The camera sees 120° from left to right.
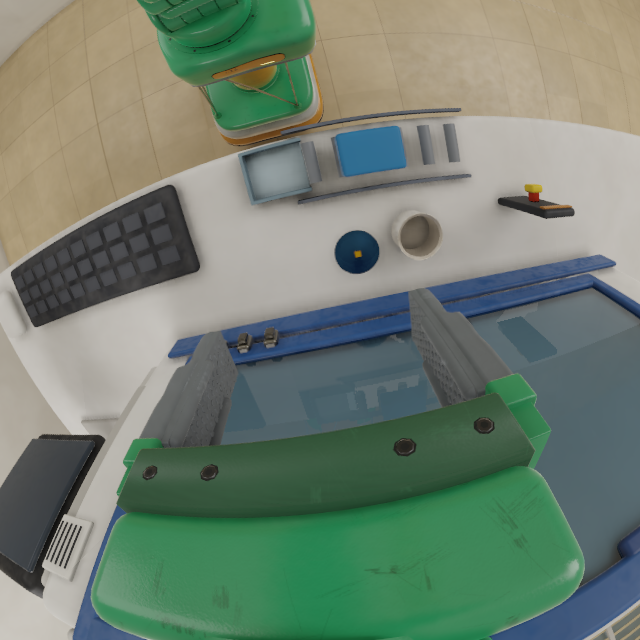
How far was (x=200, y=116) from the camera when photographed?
112.9 cm

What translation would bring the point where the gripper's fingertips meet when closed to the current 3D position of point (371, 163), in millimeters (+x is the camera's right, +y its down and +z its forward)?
(101, -310, 380)

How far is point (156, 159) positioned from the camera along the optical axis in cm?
120.7

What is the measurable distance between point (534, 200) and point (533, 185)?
0.037m

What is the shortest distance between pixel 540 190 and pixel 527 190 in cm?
3.3

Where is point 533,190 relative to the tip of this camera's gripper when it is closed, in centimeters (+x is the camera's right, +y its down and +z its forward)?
(48.4, -30.0, 37.9)

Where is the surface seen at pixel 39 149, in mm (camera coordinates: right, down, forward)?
(-1665, -1012, 1062)

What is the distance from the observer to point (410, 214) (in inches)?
24.82

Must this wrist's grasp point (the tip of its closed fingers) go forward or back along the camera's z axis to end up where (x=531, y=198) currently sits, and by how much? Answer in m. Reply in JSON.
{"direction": "forward", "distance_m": 0.400}

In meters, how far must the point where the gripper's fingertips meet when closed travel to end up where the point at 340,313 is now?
0.534

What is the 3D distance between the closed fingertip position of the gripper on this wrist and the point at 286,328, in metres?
0.530

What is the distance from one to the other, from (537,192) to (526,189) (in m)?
0.028

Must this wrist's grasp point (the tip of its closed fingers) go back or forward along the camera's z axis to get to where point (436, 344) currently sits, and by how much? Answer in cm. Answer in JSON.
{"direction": "back", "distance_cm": 5.0}

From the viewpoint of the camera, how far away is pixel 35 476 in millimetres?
541

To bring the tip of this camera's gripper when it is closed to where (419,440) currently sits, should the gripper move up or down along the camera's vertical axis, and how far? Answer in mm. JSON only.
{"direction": "down", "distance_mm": 17}

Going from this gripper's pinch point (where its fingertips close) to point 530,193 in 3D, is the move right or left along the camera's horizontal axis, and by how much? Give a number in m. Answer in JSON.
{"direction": "right", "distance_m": 0.489}

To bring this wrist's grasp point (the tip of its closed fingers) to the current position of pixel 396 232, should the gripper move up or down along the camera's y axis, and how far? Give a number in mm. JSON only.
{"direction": "up", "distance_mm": 203}

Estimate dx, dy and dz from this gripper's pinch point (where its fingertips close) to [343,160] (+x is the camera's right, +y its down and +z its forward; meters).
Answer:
(0.046, -0.313, 0.378)

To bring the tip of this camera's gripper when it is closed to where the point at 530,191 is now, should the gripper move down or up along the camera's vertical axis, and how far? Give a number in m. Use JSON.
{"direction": "up", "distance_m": 0.301}

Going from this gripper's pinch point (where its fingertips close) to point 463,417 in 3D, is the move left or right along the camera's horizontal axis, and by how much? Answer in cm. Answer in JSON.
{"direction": "right", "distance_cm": 3.2}
